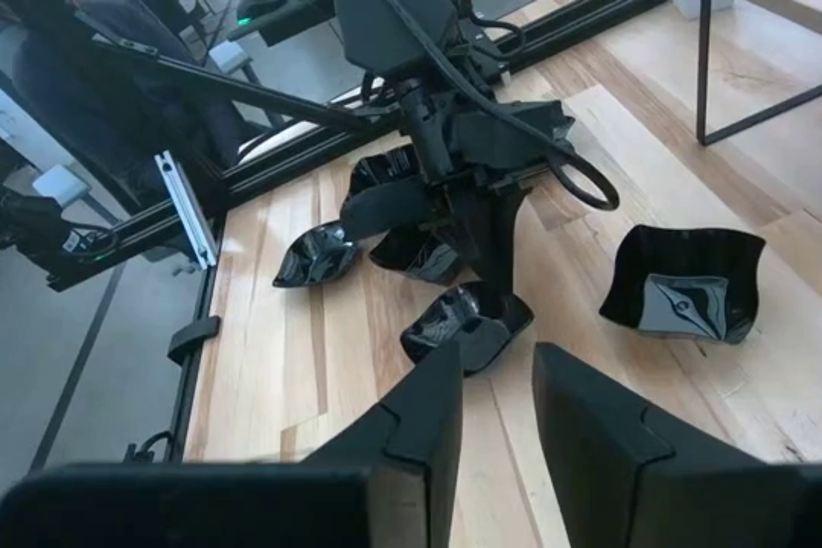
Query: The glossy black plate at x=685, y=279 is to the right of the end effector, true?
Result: Yes.
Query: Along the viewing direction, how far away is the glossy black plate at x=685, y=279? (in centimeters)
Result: ~35.3 centimeters.
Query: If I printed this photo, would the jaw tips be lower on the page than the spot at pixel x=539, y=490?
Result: No.
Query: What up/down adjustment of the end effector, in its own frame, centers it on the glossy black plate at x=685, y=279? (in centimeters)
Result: Down 7.0 centimeters.
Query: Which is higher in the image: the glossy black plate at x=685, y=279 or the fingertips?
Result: The glossy black plate at x=685, y=279.
